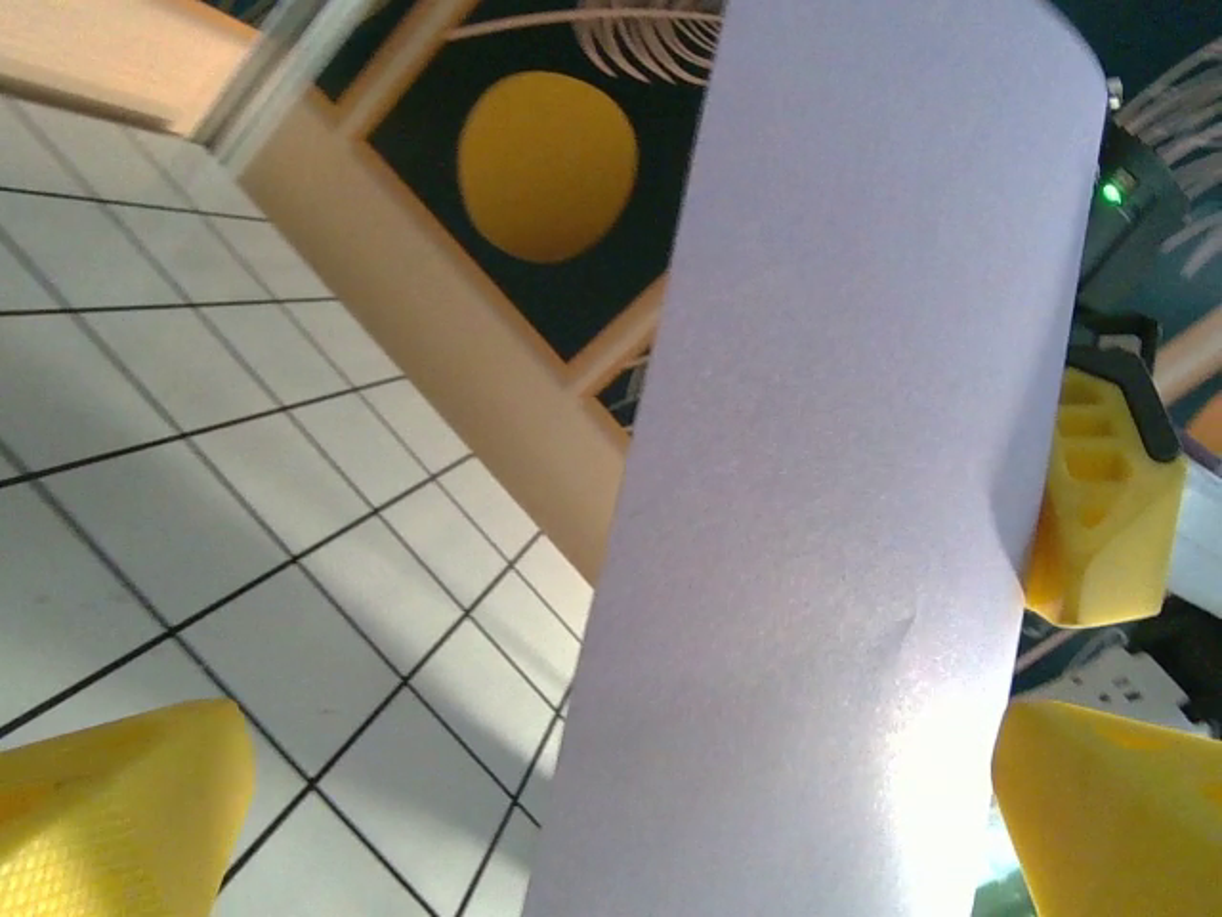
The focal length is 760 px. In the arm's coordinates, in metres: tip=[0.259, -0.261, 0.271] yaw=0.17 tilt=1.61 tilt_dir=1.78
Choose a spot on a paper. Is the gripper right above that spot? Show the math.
Paper: at (841, 478)
Spot straight below the gripper: below the image
Gap right in the image ≈ 0.004 m
Gap up in the image ≈ 0.024 m
Image right, in the arm's axes = (cos(yaw), sin(yaw)) = (cos(0.17), sin(0.17)) = (0.986, 0.169)
Image up, in the arm's axes = (-sin(yaw), cos(yaw)) = (-0.169, 0.986)
Move = gap right × image right + gap up × image up = 0.004 × (0.986, 0.169) + 0.024 × (-0.169, 0.986) = (0.000, 0.024) m
Target = tip + move = (0.259, -0.261) + (0.000, 0.024) = (0.259, -0.237) m
Distance to move = √(0.000² + 0.024²) = 0.024 m
Lined up (within 0.02 m)? 0.024 ≥ 0.02, so no
